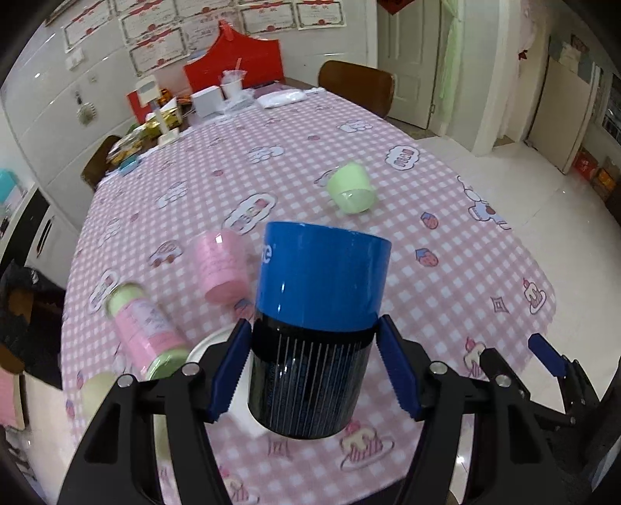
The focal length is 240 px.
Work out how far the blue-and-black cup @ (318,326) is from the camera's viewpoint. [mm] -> Approx. 91 millimeters
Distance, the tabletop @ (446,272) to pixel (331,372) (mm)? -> Approx. 235 millimeters
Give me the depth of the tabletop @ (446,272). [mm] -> Approx. 264 millimeters
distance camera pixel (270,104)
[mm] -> Approx. 590 millimeters
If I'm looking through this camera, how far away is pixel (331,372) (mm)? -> Approx. 92 millimeters
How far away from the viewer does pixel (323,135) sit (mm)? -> Approx. 464 millimeters
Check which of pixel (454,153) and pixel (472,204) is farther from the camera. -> Pixel (454,153)
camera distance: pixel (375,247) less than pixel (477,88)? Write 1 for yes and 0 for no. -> 1
